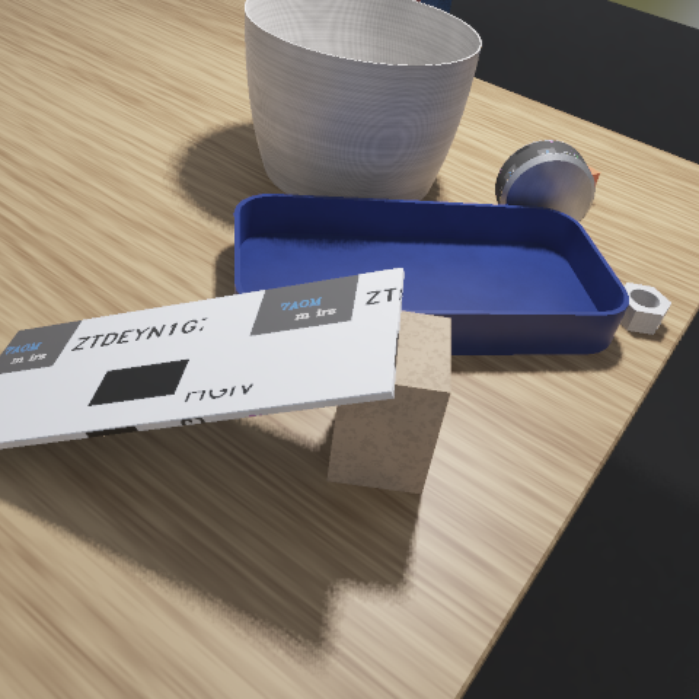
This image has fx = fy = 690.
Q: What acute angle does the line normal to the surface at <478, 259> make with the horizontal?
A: 90 deg
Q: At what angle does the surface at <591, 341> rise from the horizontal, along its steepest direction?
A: 90 deg
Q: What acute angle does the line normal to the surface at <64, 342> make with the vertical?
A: 22 deg
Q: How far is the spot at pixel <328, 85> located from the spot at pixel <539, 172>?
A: 192 millimetres
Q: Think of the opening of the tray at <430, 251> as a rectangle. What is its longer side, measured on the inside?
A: 283 millimetres
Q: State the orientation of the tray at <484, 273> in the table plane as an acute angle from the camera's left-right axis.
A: 7 deg
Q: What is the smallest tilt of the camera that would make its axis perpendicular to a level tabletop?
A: 49 deg
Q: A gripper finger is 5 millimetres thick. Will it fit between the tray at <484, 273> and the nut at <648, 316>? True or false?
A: True
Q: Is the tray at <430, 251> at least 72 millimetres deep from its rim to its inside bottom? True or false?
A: False
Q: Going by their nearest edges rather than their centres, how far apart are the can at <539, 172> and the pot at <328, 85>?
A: 51 millimetres
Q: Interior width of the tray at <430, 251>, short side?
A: 144 millimetres
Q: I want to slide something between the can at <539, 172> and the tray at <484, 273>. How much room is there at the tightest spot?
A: 5 millimetres
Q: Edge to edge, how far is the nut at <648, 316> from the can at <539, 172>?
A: 87 millimetres
